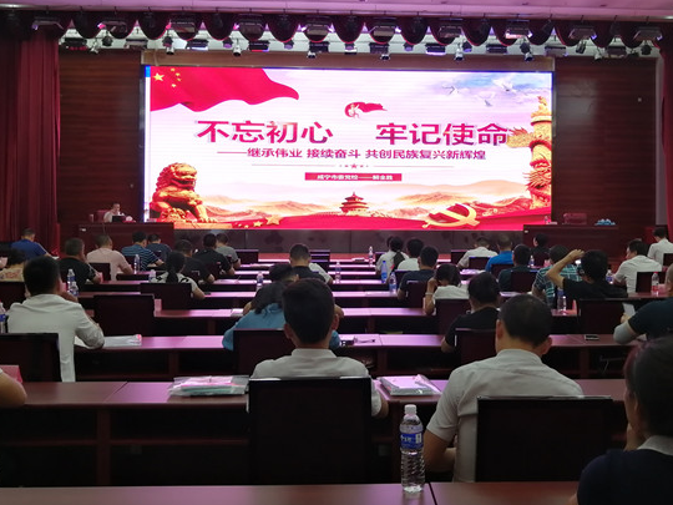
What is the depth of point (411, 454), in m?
2.112
